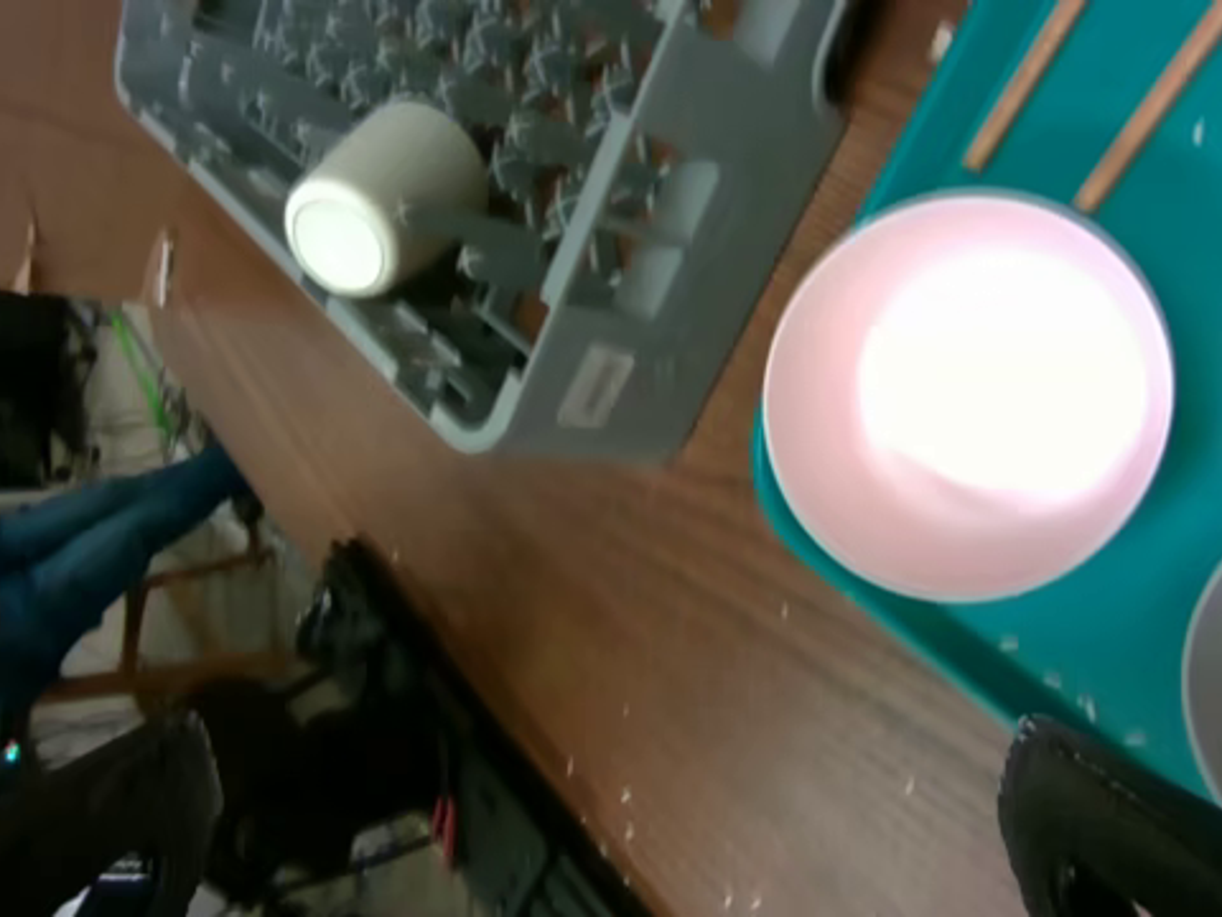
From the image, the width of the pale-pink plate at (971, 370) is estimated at 11.8 centimetres.
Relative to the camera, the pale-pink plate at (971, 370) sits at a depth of 26.7 centimetres.
